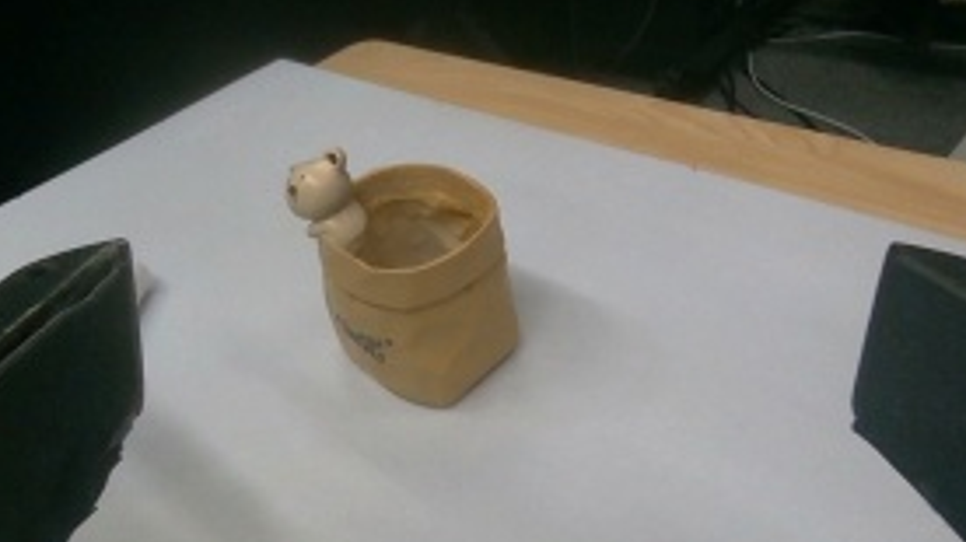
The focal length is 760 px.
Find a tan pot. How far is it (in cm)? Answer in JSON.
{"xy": [414, 284], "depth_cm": 28.0}
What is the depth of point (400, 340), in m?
0.298
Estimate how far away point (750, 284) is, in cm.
34.5
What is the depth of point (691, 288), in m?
0.349
